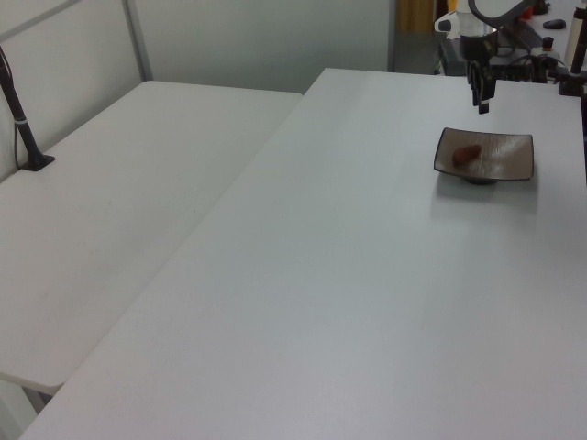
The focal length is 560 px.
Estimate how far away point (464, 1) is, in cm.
110.9
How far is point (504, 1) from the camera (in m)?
0.970
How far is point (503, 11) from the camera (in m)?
0.982
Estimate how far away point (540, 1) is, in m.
0.948
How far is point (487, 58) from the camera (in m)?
1.163
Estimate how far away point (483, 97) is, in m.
1.197
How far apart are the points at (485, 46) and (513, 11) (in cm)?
17.1
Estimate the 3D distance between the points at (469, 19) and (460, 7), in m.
0.030
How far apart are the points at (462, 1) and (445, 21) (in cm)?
6.3
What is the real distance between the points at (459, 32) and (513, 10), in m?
0.186
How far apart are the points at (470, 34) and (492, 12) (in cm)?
14.5
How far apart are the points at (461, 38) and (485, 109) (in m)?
0.167
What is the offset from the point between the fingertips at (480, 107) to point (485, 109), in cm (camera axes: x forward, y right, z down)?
-3.3, 0.1, 1.1
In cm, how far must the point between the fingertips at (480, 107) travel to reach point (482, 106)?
4.0
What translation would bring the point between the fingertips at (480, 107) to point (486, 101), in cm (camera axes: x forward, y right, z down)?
-4.6, -0.1, -0.5
